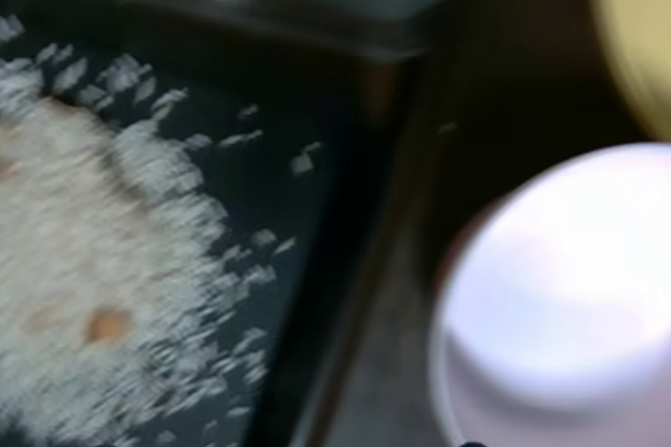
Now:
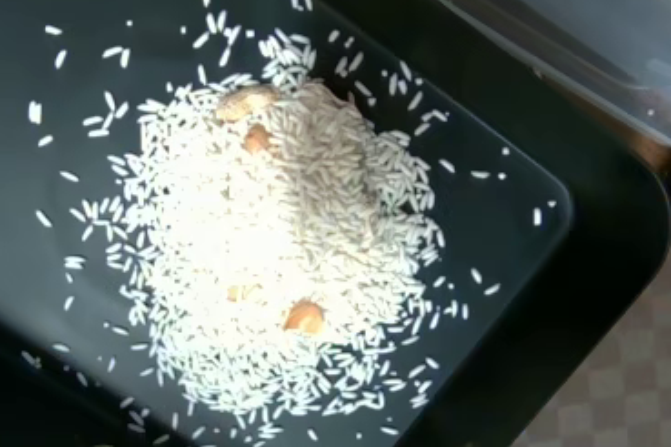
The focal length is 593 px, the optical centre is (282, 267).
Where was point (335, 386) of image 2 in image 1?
[170, 382]
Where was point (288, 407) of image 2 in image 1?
[133, 417]
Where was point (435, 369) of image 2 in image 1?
[262, 337]
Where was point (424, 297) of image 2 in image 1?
[226, 270]
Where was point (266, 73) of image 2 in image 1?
out of view
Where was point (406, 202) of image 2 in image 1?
[173, 186]
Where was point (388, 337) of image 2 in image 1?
[204, 319]
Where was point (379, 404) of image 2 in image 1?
[220, 387]
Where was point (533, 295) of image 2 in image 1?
[325, 238]
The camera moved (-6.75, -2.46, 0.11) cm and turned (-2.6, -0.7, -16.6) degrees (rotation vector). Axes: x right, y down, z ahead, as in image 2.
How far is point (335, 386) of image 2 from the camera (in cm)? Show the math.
Same point in image 1: (170, 382)
Lens distortion: small
Without the rotation = (170, 382) rotated by (2.6, 0.7, 16.6) degrees = (154, 319)
Shift in x = 154 - 335 = -181 px
Pixels from centre = 154 - 282 = -128 px
Depth = (focal length × move right - pixels from centre × move ahead) / shift = (593 × (-6.75) - (-128) × 0.11) / (-181) = (-4002.75 - (-14.08)) / (-181) = -3988.67 / (-181) = 22.0 cm
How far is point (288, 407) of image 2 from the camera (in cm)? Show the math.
Same point in image 1: (133, 417)
Lens distortion: small
Without the rotation = (133, 417) rotated by (2.6, 0.7, 16.6) degrees = (110, 342)
Shift in x = 110 - 288 = -178 px
Pixels from centre = 110 - 282 = -172 px
Depth = (focal length × move right - pixels from centre × move ahead) / shift = (593 × (-6.75) - (-172) × 0.11) / (-178) = (-4002.75 - (-18.92)) / (-178) = -3983.83 / (-178) = 22.4 cm
